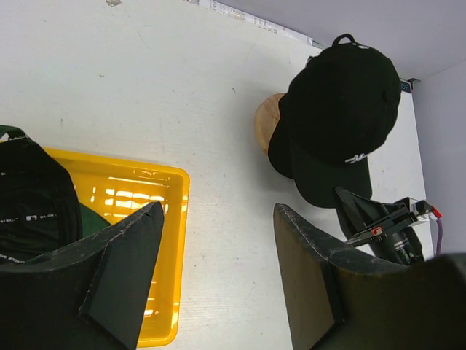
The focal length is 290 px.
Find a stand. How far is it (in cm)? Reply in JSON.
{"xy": [268, 122], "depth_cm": 57.2}
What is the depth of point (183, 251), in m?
0.42
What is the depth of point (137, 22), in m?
0.52
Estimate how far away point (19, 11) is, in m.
0.44
